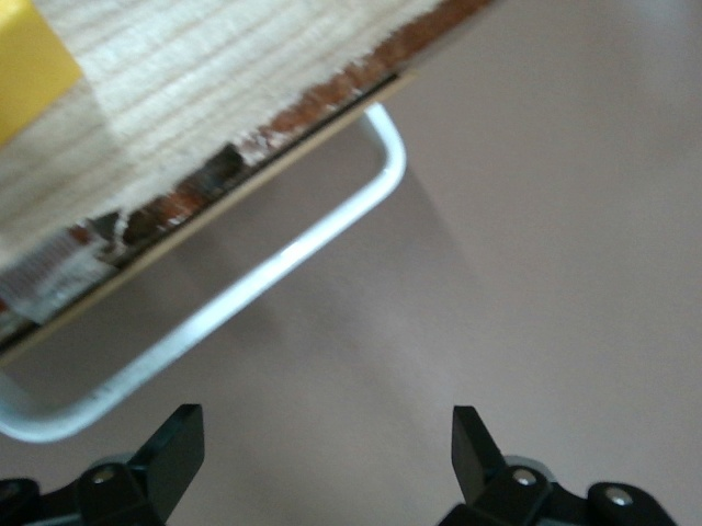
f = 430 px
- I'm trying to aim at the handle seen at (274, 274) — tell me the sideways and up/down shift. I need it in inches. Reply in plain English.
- 1.7 inches to the left and 1.8 inches up, then it's aligned.
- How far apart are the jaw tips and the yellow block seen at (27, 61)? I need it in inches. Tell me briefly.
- roughly 6.6 inches
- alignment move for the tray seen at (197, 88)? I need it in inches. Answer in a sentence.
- Adjust 2.1 inches to the left and 5.3 inches up.
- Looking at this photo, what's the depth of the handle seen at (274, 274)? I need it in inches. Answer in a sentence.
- Its depth is about 11.4 inches.
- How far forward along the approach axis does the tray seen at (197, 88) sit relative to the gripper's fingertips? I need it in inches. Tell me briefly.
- Something like 0.8 inches.
